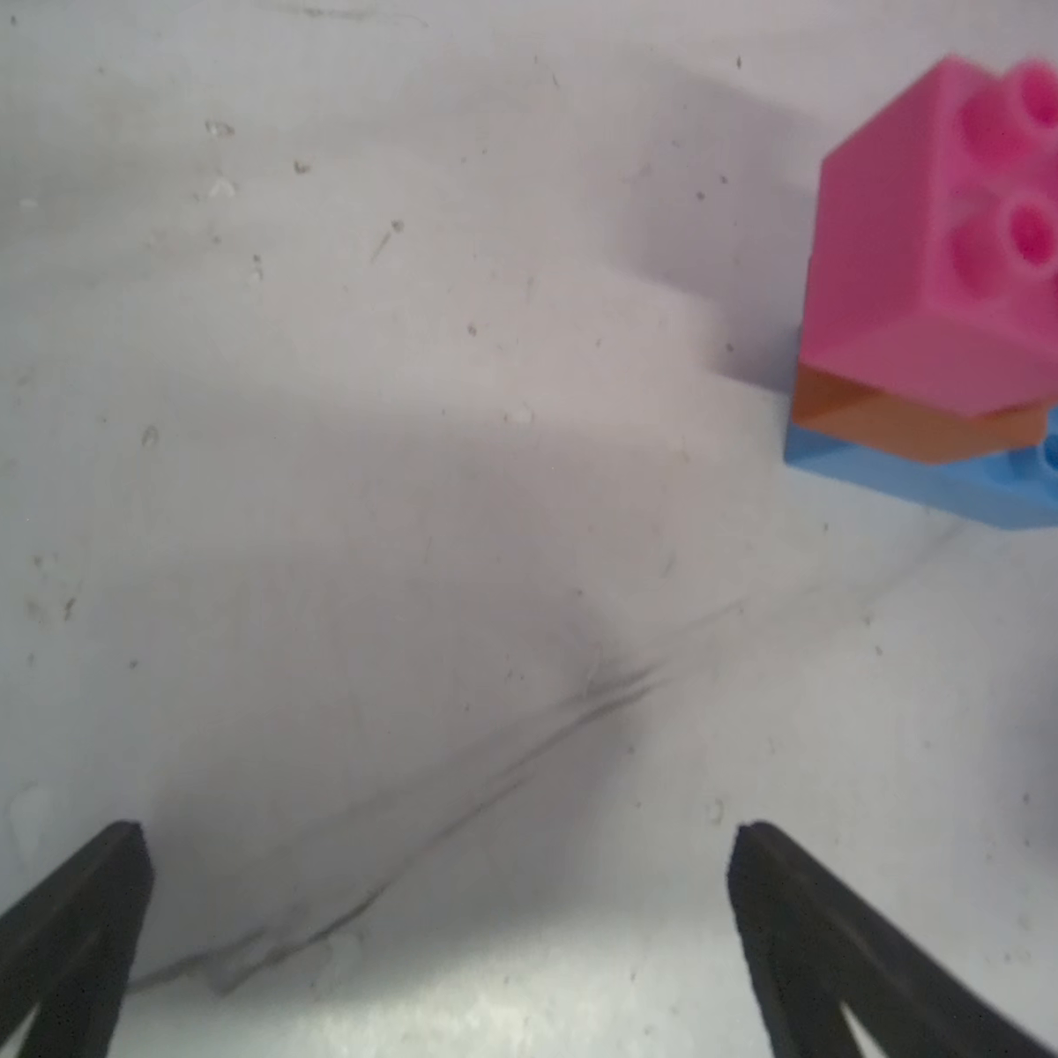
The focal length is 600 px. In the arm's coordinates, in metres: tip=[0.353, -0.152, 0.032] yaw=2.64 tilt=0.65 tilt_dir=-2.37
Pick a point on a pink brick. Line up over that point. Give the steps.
Pink brick: at (987, 280)
Going straight down, the gripper lands at: (434, 829)
Offset right in the picture ≈ 0.054 m
Offset up in the picture ≈ 0.071 m
Picture right, in the arm's axes = (cos(yaw), sin(yaw)) = (cos(2.64), sin(2.64)) = (-0.877, 0.481)
Picture up, in the arm's axes = (-sin(yaw), cos(yaw)) = (-0.481, -0.877)
Move = offset right × picture right + offset up × picture up = 0.054 × (-0.877, 0.481) + 0.071 × (-0.481, -0.877) = (-0.082, -0.036) m
Goal = tip + move = (0.353, -0.152) + (-0.082, -0.036) = (0.271, -0.188) m
Length of the move = √((-0.082)² + (-0.036)²) = 0.090 m
Lined up already (within 0.02 m)? 0.090 ≥ 0.02, so no
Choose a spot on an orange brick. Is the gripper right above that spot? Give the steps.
Orange brick: at (840, 409)
Going straight down, the gripper lands at: (434, 829)
Offset right in the picture ≈ 0.065 m
Offset up in the picture ≈ 0.067 m
Picture right, in the arm's axes = (cos(yaw), sin(yaw)) = (cos(2.64), sin(2.64)) = (-0.877, 0.481)
Picture up, in the arm's axes = (-sin(yaw), cos(yaw)) = (-0.481, -0.877)
Move = offset right × picture right + offset up × picture up = 0.065 × (-0.877, 0.481) + 0.067 × (-0.481, -0.877) = (-0.089, -0.027) m
Goal = tip + move = (0.353, -0.152) + (-0.089, -0.027) = (0.264, -0.179) m
Length of the move = √((-0.089)² + (-0.027)²) = 0.093 m
Lined up (within 0.02 m)? 0.093 ≥ 0.02, so no
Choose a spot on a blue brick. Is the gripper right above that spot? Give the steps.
Blue brick: at (1057, 482)
Going straight down, the gripper lands at: (434, 829)
Offset right in the picture ≈ 0.124 m
Offset up in the picture ≈ 0.059 m
Picture right, in the arm's axes = (cos(yaw), sin(yaw)) = (cos(2.64), sin(2.64)) = (-0.877, 0.481)
Picture up, in the arm's axes = (-sin(yaw), cos(yaw)) = (-0.481, -0.877)
Move = offset right × picture right + offset up × picture up = 0.124 × (-0.877, 0.481) + 0.059 × (-0.481, -0.877) = (-0.137, 0.008) m
Goal = tip + move = (0.353, -0.152) + (-0.137, 0.008) = (0.216, -0.144) m
Length of the move = √((-0.137)² + 0.008²) = 0.137 m
Lined up (within 0.02 m)? 0.137 ≥ 0.02, so no
